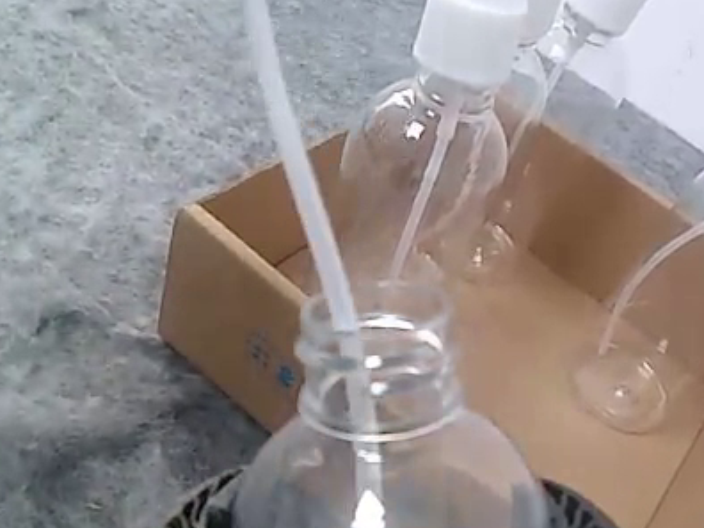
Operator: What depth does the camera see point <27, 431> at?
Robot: About 0.22 metres from the camera.
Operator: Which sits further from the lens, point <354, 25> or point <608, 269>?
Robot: It's point <354, 25>.
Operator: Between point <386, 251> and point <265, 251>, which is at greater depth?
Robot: Point <265, 251>.
